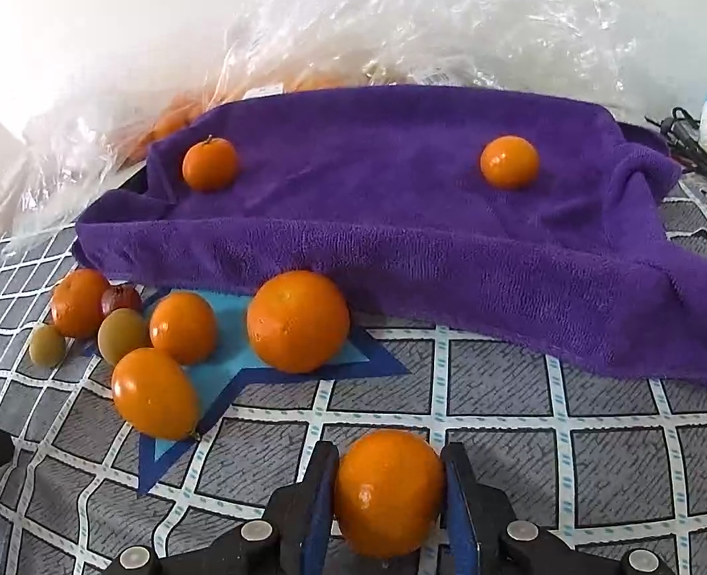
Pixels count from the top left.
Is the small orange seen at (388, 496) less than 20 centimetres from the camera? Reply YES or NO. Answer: YES
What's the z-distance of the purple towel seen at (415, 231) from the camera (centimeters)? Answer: Somewhere near 14.5 centimetres.
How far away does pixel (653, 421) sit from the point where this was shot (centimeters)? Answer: Estimated at 10.8 centimetres.
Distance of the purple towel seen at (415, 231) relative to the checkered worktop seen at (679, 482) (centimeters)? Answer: It comes to 12.9 centimetres.
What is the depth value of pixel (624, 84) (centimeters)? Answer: Depth: 29.0 centimetres.
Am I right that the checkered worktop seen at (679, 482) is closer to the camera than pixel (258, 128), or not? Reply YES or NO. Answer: YES
